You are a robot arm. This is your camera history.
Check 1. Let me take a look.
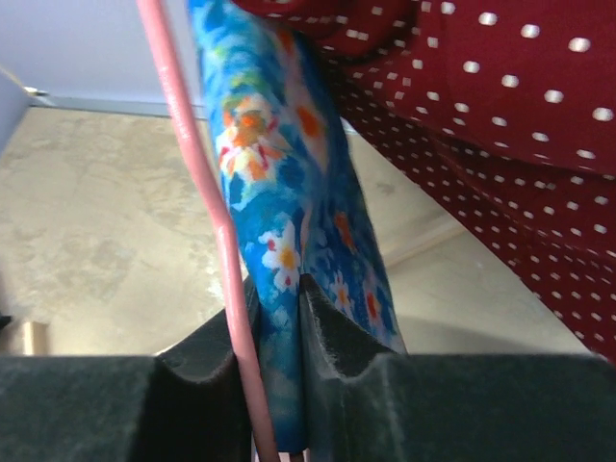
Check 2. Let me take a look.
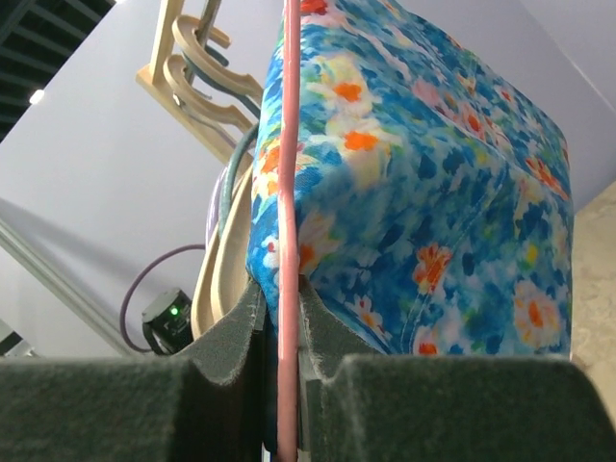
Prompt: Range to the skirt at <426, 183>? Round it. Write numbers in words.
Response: Sixteen centimetres

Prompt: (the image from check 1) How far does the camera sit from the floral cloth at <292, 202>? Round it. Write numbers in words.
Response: Thirteen centimetres

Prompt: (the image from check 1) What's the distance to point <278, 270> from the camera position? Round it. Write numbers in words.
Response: Twelve centimetres

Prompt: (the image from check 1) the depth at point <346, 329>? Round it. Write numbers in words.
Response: Nine centimetres

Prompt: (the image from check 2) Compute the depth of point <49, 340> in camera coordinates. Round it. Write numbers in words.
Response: Ninety-four centimetres

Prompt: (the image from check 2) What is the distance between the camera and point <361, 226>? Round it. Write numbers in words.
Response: Fourteen centimetres

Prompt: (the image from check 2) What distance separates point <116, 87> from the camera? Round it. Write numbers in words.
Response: Eighty-one centimetres

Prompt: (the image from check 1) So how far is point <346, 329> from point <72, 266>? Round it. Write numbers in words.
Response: Sixty centimetres

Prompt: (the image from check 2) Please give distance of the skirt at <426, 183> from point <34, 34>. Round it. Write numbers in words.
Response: Two hundred sixty-eight centimetres

